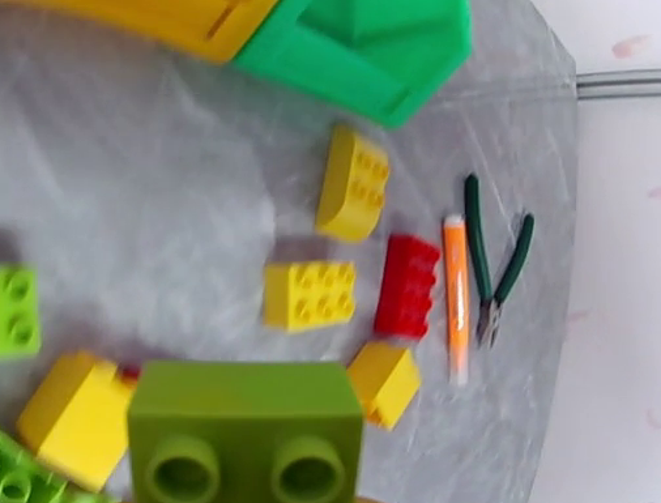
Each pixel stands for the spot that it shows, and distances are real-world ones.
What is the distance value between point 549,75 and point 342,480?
2.115ft

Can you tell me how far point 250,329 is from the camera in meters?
0.274

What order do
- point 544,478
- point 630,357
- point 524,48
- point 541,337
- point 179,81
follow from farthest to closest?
point 544,478 → point 630,357 → point 541,337 → point 524,48 → point 179,81

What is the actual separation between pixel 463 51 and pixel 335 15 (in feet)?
0.270

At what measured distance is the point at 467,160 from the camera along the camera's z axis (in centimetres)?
43.5

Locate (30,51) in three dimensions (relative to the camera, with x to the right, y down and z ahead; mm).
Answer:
(-115, -80, 181)

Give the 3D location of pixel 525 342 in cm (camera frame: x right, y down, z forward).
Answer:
(21.4, 9.7, 56.0)

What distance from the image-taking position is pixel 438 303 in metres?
0.409

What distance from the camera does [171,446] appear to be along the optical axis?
62mm

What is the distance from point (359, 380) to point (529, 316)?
1.025 feet

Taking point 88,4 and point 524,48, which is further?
point 524,48

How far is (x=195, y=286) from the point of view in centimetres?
24.7

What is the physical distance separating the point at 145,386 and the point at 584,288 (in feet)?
2.491

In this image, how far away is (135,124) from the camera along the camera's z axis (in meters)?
0.220

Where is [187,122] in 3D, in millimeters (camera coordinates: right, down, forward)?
(-64, -59, 239)

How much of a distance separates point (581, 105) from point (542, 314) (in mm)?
351

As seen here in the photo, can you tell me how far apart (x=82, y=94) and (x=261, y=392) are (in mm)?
177

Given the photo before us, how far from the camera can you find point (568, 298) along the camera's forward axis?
2.208 feet

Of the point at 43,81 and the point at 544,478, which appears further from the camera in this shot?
the point at 544,478

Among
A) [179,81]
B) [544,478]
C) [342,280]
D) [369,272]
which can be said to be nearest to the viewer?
[179,81]

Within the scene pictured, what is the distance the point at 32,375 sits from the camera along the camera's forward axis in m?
0.189

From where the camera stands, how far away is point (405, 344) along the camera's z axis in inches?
14.93

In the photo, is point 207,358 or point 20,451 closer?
point 20,451
